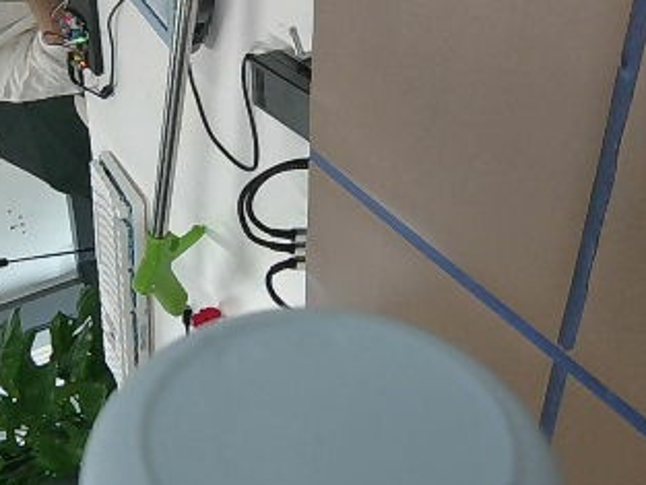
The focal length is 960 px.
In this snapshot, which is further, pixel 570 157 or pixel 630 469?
pixel 630 469

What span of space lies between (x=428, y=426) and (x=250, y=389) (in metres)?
0.022

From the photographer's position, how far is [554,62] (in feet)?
1.501

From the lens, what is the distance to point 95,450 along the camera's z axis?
11.6cm

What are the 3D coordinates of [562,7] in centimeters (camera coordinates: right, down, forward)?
(10.8, -10.7, 44.2)

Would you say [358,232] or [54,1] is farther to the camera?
[54,1]

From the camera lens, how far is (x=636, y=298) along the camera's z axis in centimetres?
46.7

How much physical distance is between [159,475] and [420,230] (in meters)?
0.495

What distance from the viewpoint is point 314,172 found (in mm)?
681

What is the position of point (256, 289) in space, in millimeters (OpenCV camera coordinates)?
(-71, 51, 1027)

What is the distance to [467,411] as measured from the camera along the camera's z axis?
122 millimetres

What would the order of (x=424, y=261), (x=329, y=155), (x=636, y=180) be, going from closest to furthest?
(x=636, y=180)
(x=424, y=261)
(x=329, y=155)

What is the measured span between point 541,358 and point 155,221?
0.540 metres

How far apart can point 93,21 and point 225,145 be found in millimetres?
337

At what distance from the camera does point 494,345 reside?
0.573 meters

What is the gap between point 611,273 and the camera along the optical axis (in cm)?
47.4

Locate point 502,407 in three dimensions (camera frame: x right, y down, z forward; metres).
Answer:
(0.022, 0.020, 0.123)

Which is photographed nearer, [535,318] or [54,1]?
[535,318]

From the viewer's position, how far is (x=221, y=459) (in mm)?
113

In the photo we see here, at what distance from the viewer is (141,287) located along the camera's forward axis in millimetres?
1036

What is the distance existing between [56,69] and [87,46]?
33.5 centimetres

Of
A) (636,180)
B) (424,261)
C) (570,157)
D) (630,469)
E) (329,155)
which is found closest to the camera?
(636,180)

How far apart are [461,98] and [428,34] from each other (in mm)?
40
